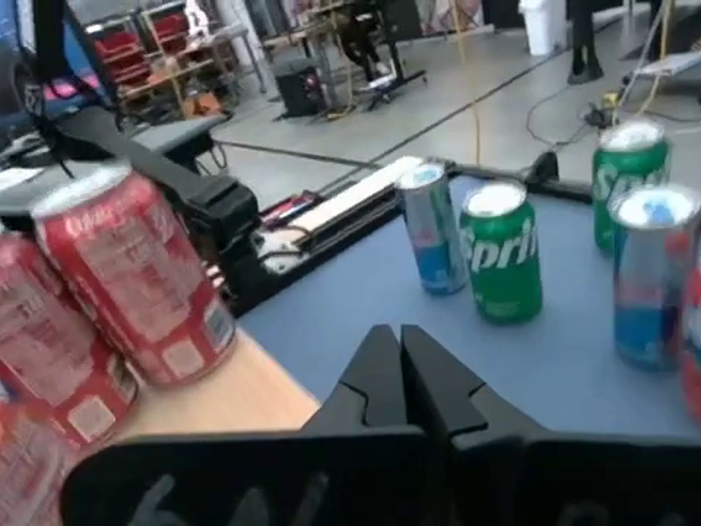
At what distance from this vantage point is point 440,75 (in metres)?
5.077

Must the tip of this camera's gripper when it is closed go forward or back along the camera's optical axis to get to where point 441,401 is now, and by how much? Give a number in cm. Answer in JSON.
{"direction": "back", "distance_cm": 3.9}

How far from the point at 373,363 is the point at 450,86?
4938 millimetres

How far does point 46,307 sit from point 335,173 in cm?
334.7

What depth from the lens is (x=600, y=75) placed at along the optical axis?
143.72 inches

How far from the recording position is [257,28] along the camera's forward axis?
18.311 ft

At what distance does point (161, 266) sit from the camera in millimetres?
245

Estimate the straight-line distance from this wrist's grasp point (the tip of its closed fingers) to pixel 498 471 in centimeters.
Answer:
5.9

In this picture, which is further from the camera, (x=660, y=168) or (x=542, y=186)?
(x=542, y=186)

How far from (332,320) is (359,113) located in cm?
448.8

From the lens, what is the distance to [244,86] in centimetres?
591.7

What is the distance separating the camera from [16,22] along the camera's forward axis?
0.563 meters

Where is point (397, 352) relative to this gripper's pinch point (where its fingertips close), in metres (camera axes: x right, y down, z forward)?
(-0.002, -0.003, -0.021)

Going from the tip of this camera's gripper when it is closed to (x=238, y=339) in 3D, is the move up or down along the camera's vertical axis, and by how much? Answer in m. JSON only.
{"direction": "down", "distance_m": 0.030}

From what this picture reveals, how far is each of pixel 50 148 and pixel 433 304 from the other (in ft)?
1.810

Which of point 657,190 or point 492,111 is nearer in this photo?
point 657,190

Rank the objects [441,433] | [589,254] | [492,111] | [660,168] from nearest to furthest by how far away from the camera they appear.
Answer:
1. [441,433]
2. [660,168]
3. [589,254]
4. [492,111]

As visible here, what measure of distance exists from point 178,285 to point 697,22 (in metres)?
4.381

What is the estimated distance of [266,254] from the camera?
2.163ft

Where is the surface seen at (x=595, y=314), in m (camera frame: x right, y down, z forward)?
(0.223, 0.047, 0.427)

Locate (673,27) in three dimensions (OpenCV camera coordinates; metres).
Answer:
(2.312, -1.685, 3.347)

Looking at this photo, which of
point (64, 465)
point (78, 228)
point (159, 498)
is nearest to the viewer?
point (159, 498)

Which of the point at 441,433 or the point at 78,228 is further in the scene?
the point at 78,228

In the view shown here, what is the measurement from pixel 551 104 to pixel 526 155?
0.903m

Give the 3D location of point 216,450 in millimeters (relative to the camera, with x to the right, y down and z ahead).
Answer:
(-10, 14, 36)

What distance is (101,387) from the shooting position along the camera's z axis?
25.0 centimetres

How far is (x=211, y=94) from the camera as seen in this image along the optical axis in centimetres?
567.2
